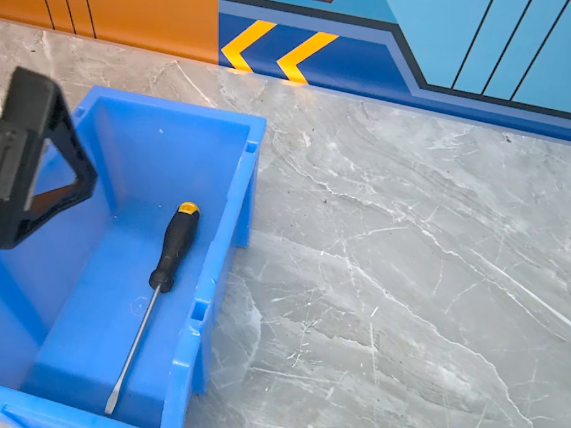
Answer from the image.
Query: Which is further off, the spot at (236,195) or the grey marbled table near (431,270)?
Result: grey marbled table near (431,270)
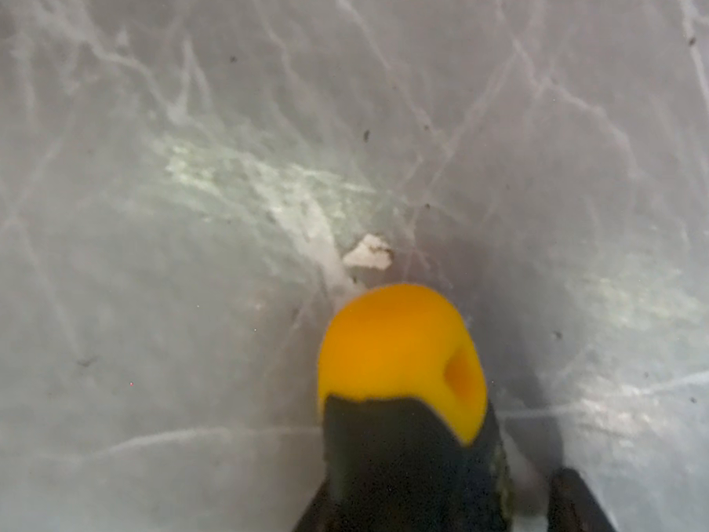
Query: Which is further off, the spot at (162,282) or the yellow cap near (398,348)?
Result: spot at (162,282)
